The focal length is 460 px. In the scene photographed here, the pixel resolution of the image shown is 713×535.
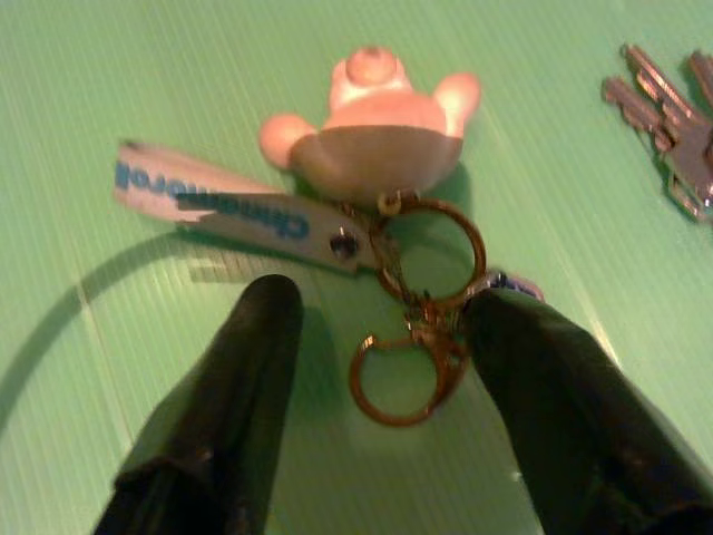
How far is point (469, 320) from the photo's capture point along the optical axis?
0.10 metres

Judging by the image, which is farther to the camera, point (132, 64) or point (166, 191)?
point (132, 64)

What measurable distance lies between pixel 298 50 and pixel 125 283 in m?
0.08

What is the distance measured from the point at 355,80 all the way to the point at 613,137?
0.07m

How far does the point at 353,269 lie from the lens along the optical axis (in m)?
0.11

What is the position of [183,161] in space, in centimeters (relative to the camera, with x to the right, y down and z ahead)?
(-4.3, -2.6, 10.8)

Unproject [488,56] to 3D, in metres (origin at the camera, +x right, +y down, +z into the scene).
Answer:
(0.037, -0.062, 0.132)

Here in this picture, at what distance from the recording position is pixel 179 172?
106mm

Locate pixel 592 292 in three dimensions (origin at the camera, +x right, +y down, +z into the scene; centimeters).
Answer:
(6.0, 0.6, 11.8)

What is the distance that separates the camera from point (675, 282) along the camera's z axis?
0.12 meters

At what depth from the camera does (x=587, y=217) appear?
12.2cm

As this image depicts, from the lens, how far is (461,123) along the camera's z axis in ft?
0.36

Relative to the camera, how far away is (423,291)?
0.374 feet

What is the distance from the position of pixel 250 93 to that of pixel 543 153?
8.5 cm

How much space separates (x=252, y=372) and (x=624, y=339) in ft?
0.31

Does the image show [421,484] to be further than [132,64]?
No

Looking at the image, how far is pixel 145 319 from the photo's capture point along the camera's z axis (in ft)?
0.39

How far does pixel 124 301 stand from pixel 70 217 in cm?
3.0

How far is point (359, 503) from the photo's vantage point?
0.11 metres

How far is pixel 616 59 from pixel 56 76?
6.51 inches

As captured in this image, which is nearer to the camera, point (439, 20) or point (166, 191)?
point (166, 191)
